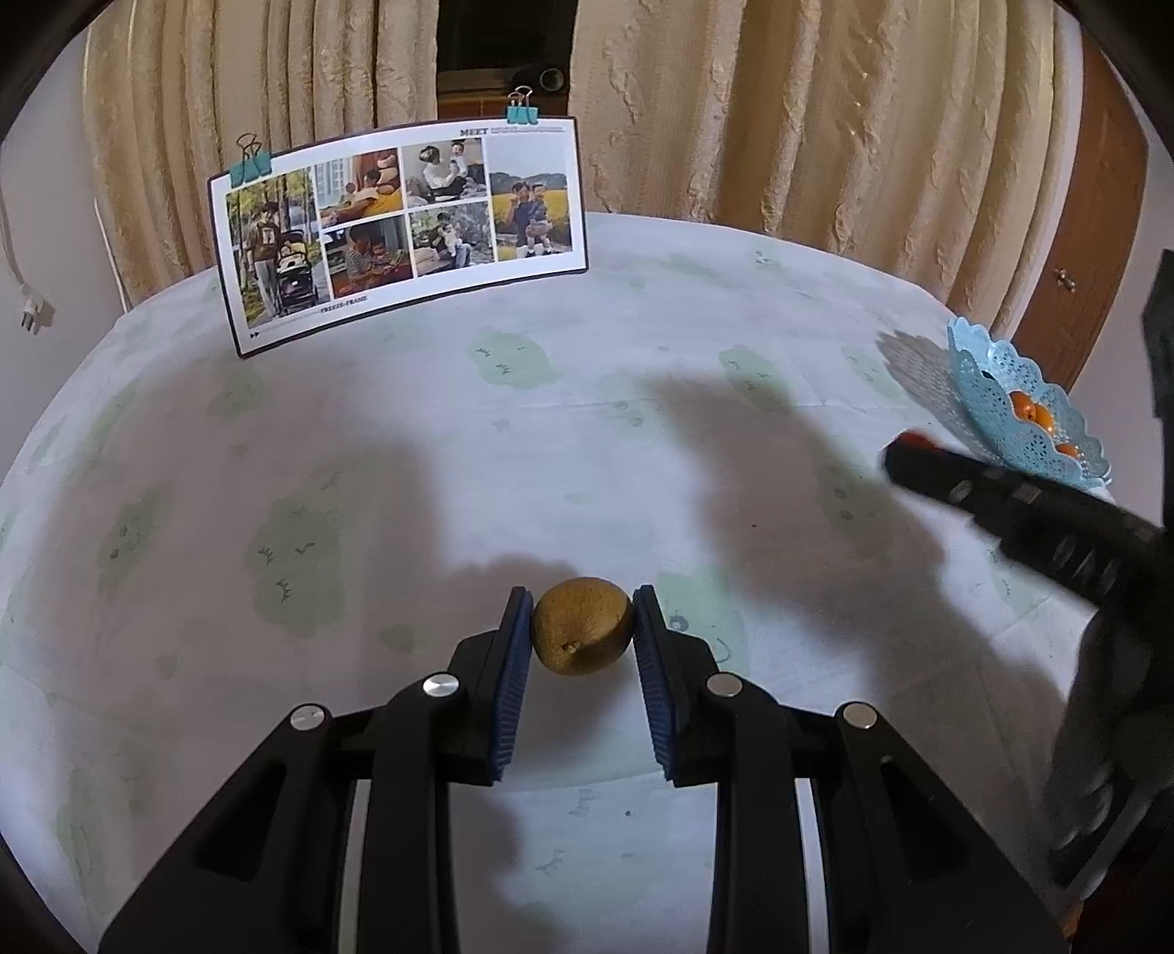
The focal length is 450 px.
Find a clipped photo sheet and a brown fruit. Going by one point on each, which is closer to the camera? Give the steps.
Clipped photo sheet: pixel (356, 227), depth ≈ 25.7 cm
Brown fruit: pixel (580, 627), depth ≈ 10.8 cm
Comparison: 10.8 < 25.7
Closer: brown fruit
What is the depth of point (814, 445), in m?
0.229
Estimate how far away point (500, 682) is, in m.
0.080
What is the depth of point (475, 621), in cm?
14.9
